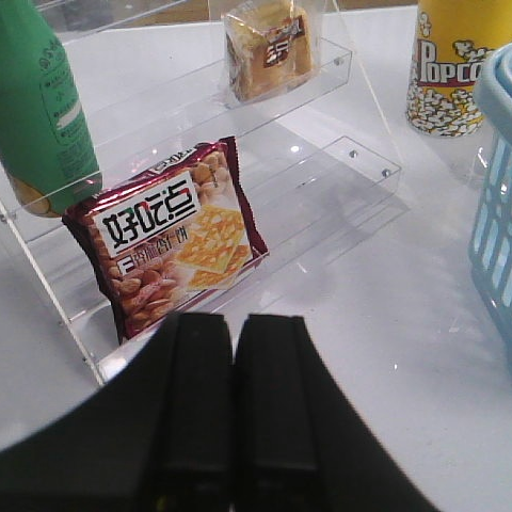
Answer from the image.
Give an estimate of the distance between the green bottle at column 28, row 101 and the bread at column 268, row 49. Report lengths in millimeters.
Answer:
207
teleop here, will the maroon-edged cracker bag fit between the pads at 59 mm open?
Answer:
no
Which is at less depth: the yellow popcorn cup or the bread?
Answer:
bread
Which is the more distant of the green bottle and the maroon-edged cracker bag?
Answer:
maroon-edged cracker bag
